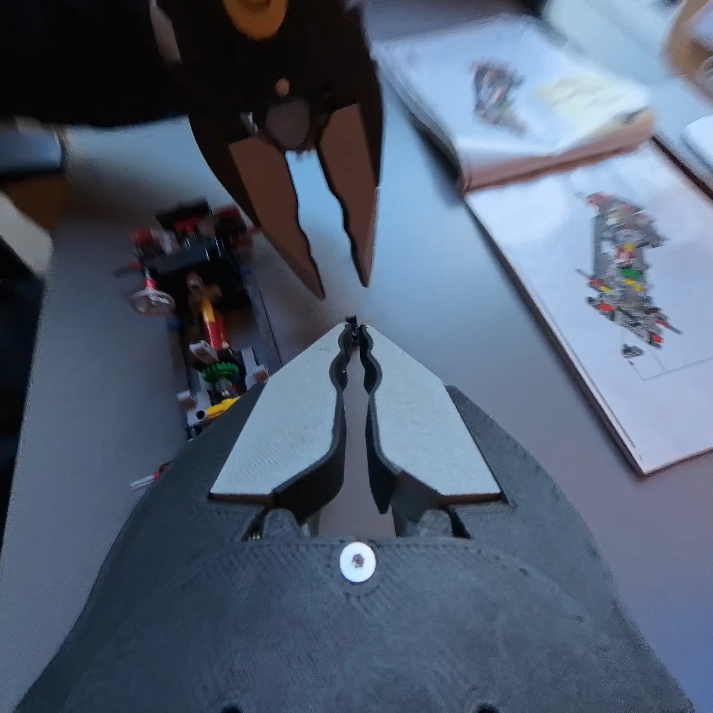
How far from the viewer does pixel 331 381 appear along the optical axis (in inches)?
3.81

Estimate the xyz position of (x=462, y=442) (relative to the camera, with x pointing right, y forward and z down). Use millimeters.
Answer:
(27, 77, 22)

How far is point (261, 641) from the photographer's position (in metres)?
0.04

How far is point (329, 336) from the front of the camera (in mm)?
122

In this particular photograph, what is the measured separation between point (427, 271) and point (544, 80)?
0.911ft

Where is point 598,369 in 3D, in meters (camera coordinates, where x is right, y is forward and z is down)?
(0.170, 0.210, 0.009)

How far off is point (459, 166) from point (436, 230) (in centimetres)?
8.6

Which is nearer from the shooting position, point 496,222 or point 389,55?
point 496,222

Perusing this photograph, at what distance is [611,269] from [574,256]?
1.16 inches

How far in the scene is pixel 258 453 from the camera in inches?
2.87

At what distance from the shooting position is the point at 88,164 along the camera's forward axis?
31.1 cm

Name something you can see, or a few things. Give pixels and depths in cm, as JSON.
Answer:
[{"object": "open instruction booklet", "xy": [578, 308], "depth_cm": 22.8}]

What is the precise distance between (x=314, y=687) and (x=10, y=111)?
0.43 m

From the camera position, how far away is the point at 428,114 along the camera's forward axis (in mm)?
300

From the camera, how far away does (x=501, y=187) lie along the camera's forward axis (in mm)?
279

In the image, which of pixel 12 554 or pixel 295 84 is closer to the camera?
pixel 295 84

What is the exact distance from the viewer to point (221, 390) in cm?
18.9

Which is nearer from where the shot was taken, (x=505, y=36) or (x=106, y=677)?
(x=106, y=677)
